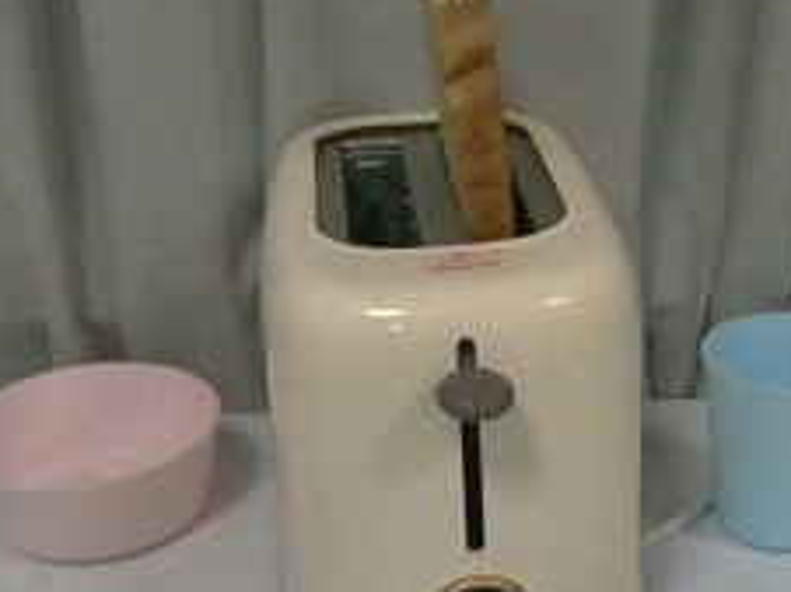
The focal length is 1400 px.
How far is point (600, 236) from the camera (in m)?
0.48
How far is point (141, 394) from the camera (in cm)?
66.8
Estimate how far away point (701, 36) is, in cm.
61.4
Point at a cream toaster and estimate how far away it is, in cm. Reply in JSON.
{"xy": [453, 373], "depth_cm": 43.9}
